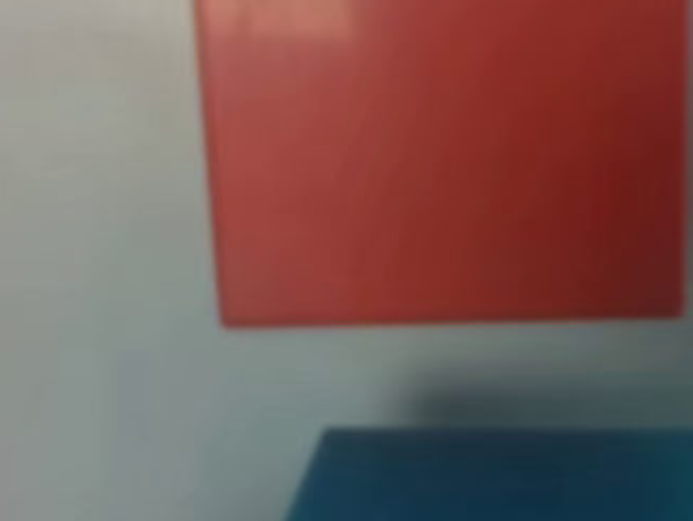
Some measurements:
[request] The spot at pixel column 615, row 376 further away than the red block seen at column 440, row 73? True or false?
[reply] True
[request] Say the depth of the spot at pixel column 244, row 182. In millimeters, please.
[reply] Roughly 114 millimeters
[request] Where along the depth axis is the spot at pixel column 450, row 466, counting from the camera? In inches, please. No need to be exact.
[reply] Roughly 5 inches
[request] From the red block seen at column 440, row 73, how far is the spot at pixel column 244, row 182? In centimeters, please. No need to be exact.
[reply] Roughly 2 centimeters
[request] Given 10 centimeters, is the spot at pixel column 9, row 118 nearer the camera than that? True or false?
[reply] False
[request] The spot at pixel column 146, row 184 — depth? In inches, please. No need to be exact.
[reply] Roughly 6 inches
